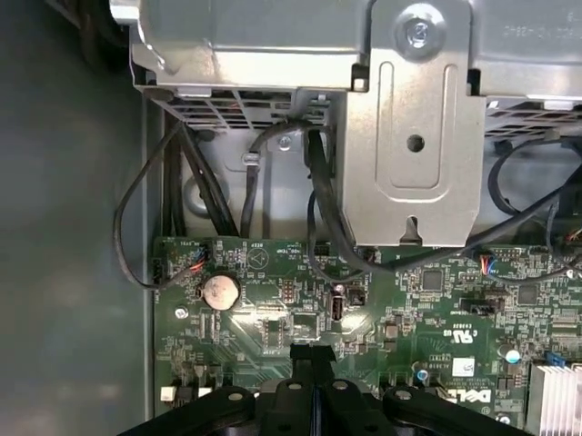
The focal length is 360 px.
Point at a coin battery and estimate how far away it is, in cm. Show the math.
Location: (219, 290)
Edge pixels: (208, 280), (233, 304)
Size in the image = sqrt((233 - 208)**2 + (304 - 280)**2) = 35 px
Actual size ~ 2.0 cm
Distance = focal length * actual size / size in the image = 360 * 2.0 / 35 = 20.6 cm
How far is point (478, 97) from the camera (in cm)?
12.4
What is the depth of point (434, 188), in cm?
12.5
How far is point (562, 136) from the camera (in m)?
0.191
